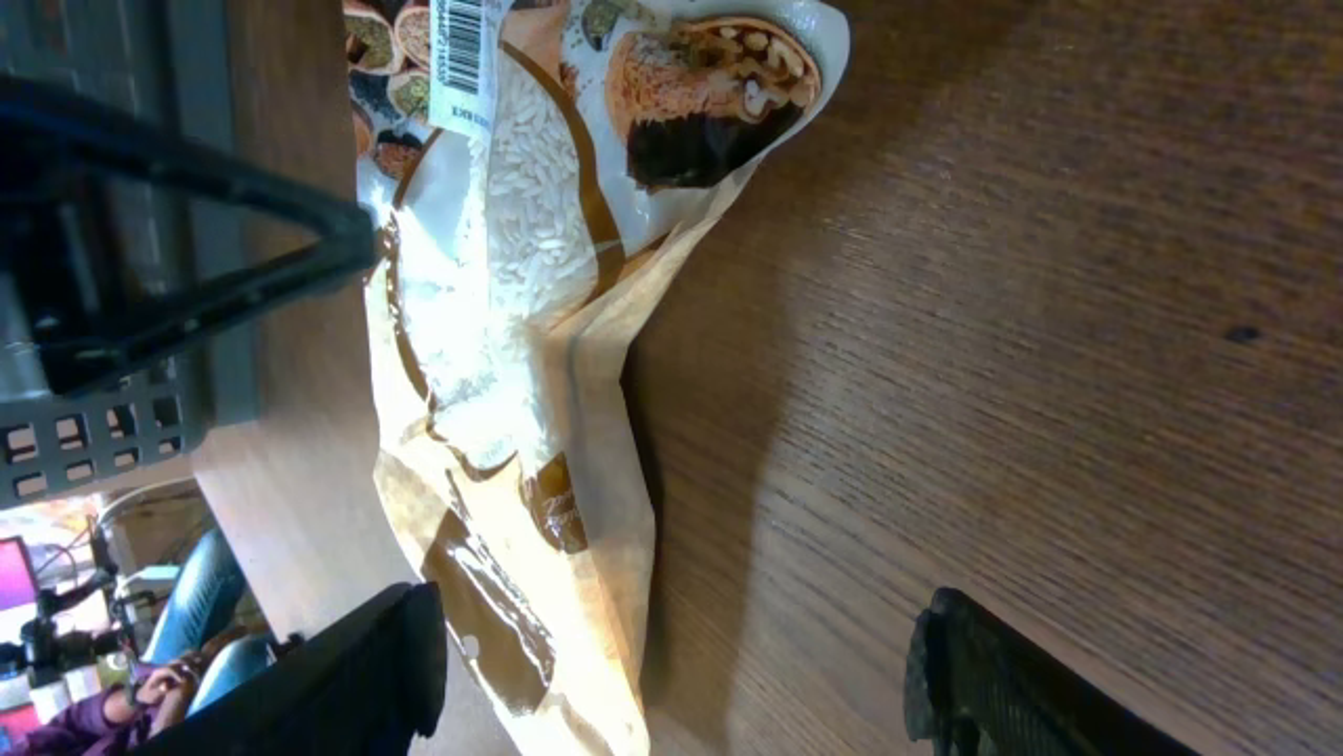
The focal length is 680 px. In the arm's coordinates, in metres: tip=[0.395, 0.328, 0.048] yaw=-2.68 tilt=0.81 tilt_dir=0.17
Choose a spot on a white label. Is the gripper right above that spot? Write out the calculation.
White label: at (469, 49)
Where the gripper would land: (865, 514)
Gap right in the image ≈ -0.102 m
Gap up in the image ≈ 0.096 m
Image right, in the arm's axes = (cos(yaw), sin(yaw)) = (cos(-2.68), sin(-2.68)) = (-0.895, -0.445)
Image up, in the arm's axes = (-sin(yaw), cos(yaw)) = (0.445, -0.895)
Move = gap right · image right + gap up · image up = -0.102 · (-0.895, -0.445) + 0.096 · (0.445, -0.895) = (0.134, -0.041) m
Target = tip + move = (0.395, 0.328) + (0.134, -0.041) = (0.529, 0.287) m
Length of the move = √(0.134² + (-0.041)²) = 0.140 m
Lined up (within 0.02 m)? 0.140 ≥ 0.02, so no
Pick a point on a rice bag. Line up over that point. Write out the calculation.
Rice bag: at (571, 127)
Where the gripper would land: (865, 514)
Gap right in the image ≈ -0.049 m
Gap up in the image ≈ 0.072 m
Image right, in the arm's axes = (cos(yaw), sin(yaw)) = (cos(-2.68), sin(-2.68)) = (-0.895, -0.445)
Image up, in the arm's axes = (-sin(yaw), cos(yaw)) = (0.445, -0.895)
Move = gap right · image right + gap up · image up = -0.049 · (-0.895, -0.445) + 0.072 · (0.445, -0.895) = (0.076, -0.043) m
Target = tip + move = (0.395, 0.328) + (0.076, -0.043) = (0.471, 0.285) m
Length of the move = √(0.076² + (-0.043)²) = 0.087 m
Lined up before the move (within 0.02 m)? 0.087 ≥ 0.02, so no
